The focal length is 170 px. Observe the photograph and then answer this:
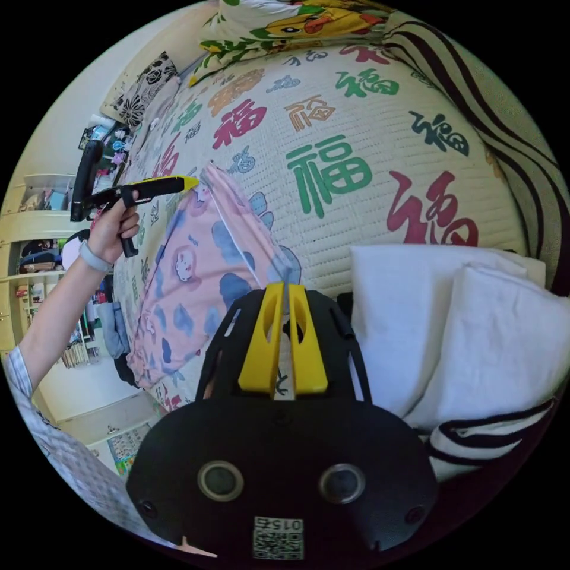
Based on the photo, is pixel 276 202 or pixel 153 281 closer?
pixel 276 202

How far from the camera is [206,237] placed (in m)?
0.216

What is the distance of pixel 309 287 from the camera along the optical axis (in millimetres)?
163

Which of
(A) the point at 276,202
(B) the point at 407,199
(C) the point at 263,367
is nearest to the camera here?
(C) the point at 263,367

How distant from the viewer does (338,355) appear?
0.070 meters

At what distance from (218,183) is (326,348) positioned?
0.250 metres

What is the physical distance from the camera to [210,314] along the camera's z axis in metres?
0.228

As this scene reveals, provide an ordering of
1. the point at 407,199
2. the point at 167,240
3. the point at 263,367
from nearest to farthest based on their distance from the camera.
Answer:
the point at 263,367 < the point at 407,199 < the point at 167,240

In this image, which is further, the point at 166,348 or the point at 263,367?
the point at 166,348

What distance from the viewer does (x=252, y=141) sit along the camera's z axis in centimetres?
17.8

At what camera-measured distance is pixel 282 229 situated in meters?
0.170

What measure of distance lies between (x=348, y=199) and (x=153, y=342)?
1.629 feet

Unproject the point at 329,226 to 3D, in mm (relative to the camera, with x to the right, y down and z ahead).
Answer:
(40, -61, 151)

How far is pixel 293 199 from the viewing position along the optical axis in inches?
6.41

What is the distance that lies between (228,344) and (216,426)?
39 millimetres

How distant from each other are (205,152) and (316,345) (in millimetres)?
344

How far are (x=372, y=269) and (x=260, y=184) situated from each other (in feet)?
0.549

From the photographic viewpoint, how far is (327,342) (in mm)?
76

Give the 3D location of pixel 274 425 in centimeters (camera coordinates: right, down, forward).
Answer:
(-0.4, 4.2, 4.2)

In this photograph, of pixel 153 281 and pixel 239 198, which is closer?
pixel 239 198

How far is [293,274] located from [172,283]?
0.776 ft

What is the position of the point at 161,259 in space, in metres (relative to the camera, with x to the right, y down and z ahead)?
(-0.255, -0.061, 0.282)

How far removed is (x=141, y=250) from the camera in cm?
35.3
